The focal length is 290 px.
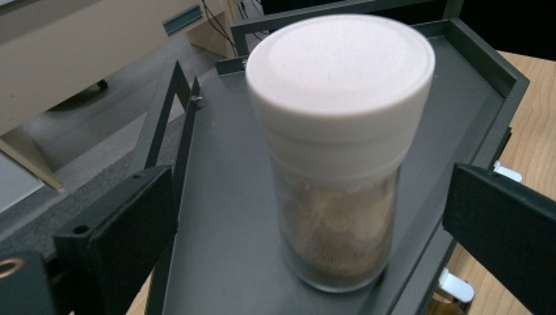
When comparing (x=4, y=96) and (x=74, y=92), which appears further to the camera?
(x=74, y=92)

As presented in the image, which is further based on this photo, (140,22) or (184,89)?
(140,22)

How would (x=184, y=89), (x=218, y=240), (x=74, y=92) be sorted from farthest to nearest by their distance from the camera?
(x=74, y=92) → (x=184, y=89) → (x=218, y=240)

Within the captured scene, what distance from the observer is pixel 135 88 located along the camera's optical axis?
1.976 meters

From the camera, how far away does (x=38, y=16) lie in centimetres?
107.7

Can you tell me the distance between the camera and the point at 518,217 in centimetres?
7.0

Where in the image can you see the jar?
(340, 151)

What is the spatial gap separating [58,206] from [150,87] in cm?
96.5

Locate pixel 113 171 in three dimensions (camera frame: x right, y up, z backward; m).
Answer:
(-0.839, -0.068, -1.442)

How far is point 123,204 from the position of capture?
0.226 ft

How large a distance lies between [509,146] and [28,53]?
1505 mm

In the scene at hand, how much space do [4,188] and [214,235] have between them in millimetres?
1529

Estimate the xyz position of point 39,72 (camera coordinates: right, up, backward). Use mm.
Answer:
(-964, 344, -1143)

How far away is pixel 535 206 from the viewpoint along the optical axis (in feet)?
0.218

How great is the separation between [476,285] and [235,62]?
0.332 meters

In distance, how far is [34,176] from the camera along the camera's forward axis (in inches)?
51.19

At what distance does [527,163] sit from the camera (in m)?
0.311

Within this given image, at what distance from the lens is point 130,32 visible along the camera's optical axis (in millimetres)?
1323
